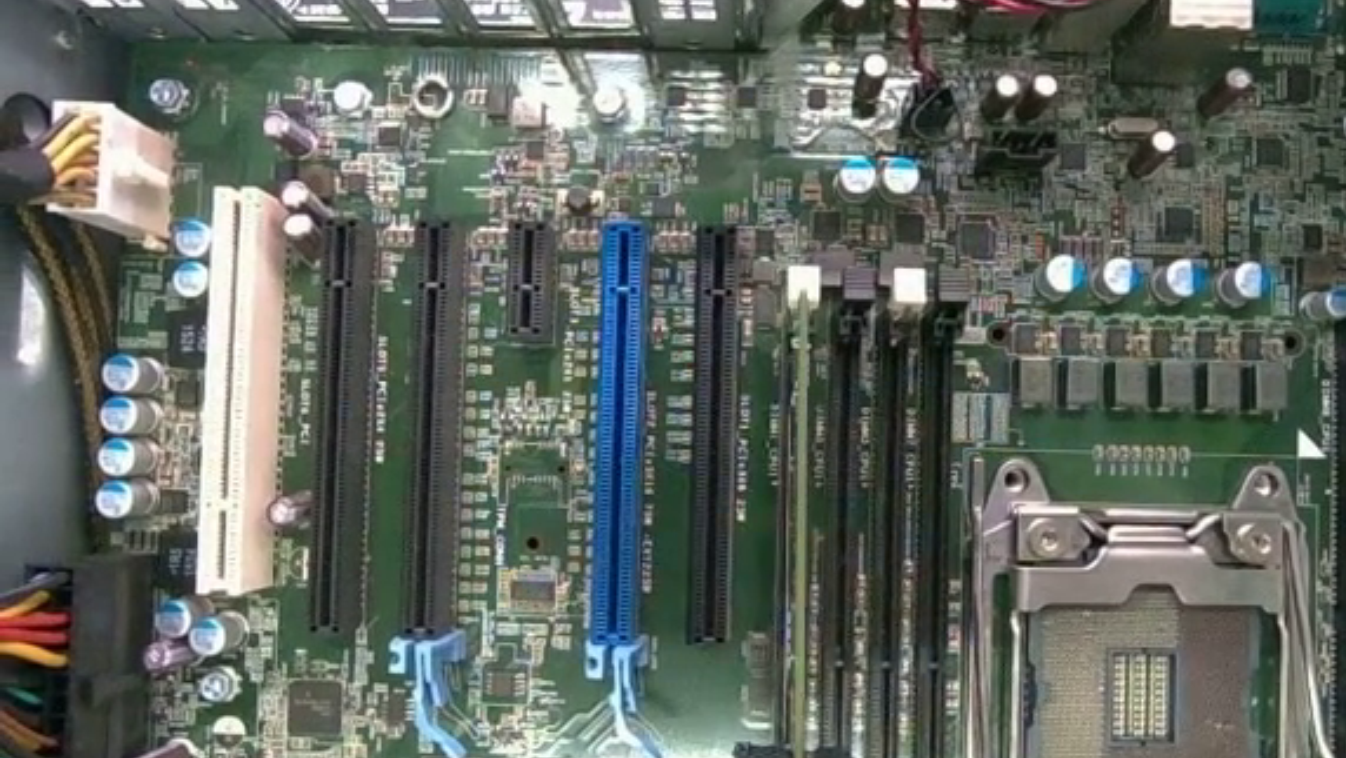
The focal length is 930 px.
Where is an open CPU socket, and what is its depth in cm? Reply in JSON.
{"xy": [1147, 681], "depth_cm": 20.5}
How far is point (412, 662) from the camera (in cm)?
19.5
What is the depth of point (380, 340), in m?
0.209
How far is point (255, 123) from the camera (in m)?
0.212
